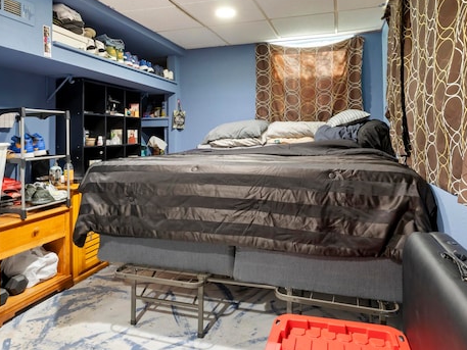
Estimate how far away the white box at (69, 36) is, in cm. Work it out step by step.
Edge pixels: (51, 27), (92, 43)
True size ≈ 34.4 cm
Size in the image = √((92 − 51)² + (43 − 27)²) = 44 px
Focal length ≈ 290 px
Distance = focal length × true size ÷ size in the image = 290 × 34.4 ÷ 44 = 226.7 cm
